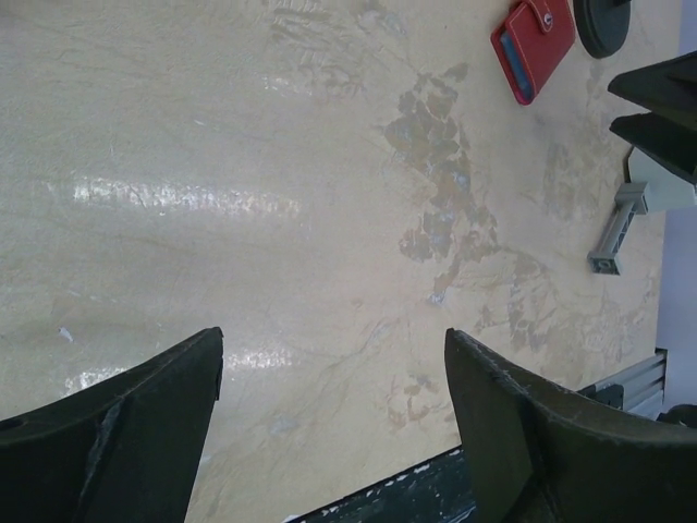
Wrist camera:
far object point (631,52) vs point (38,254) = point (631,52)
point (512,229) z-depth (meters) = 0.415
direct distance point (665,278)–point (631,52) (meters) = 0.372
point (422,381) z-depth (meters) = 0.351
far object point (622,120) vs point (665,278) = point (665,278)
